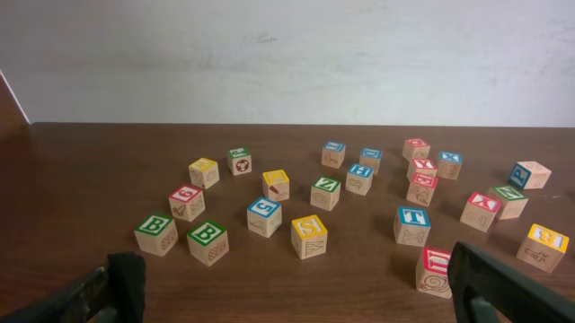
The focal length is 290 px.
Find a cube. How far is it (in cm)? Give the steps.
Location: (156, 232)
Edge pixels: (141, 250), (173, 219)
Apparent size = √((173 - 141)² + (250 - 219)²) = 45 px
Physical size ≈ 4.6 cm
Distance = focal length · physical size / apparent size = 290 · 4.6 / 45 = 29.6 cm
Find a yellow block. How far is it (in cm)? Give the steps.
Location: (310, 228)
Edge pixels: (296, 230), (322, 223)
Apparent size = √((322 - 296)² + (230 - 223)²) = 27 px
Physical size ≈ 2.8 cm
Distance = focal length · physical size / apparent size = 290 · 2.8 / 27 = 30.1 cm
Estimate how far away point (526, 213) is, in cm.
37.8
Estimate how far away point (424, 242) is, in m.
0.320
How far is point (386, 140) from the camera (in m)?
0.557
